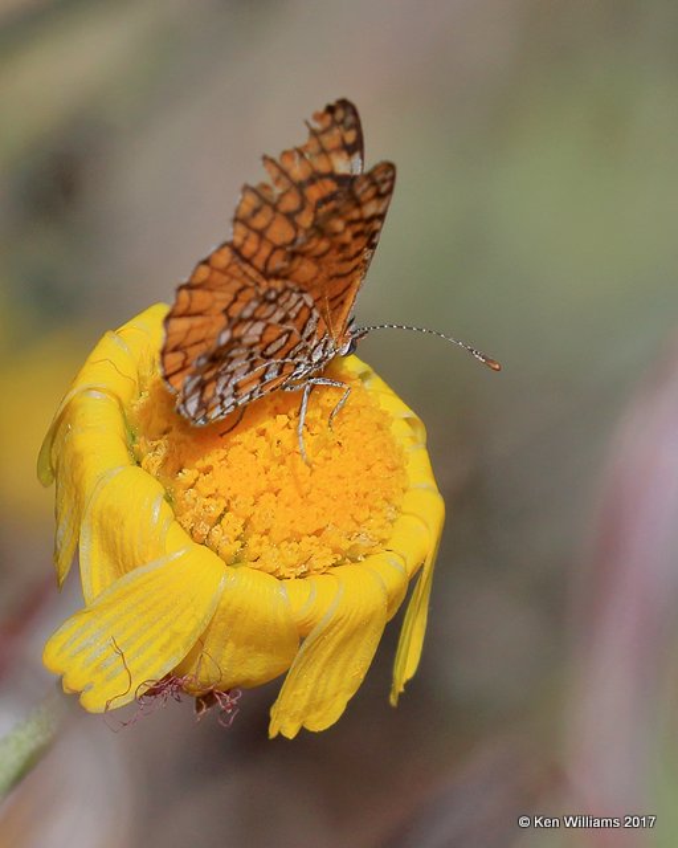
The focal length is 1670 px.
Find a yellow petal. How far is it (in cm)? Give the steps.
Location: (420, 598)
Edge pixels: (393, 704), (428, 489)
Size in pixels = sqrt((428 - 393)^2 + (704 - 489)^2) = 218 px
True size: about 1.3 cm
Distance from the camera = focal length * true size / size in pixels = 1670 * 1.3 / 218 = 10.0 cm
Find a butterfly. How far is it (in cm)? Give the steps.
Location: (282, 277)
Edge pixels: (200, 423), (359, 118)
Size in pixels = sqrt((359 - 200)^2 + (423 - 118)^2) = 344 px
True size: about 1.8 cm
Distance from the camera = focal length * true size / size in pixels = 1670 * 1.8 / 344 = 8.7 cm
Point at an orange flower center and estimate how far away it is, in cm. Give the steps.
Location: (274, 477)
Edge pixels: (137, 456), (404, 490)
Size in pixels = sqrt((404 - 137)^2 + (490 - 456)^2) = 269 px
True size: about 1.5 cm
Distance from the camera = focal length * true size / size in pixels = 1670 * 1.5 / 269 = 9.3 cm
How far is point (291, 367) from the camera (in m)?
0.094
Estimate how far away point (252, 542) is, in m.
0.092
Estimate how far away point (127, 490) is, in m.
0.091
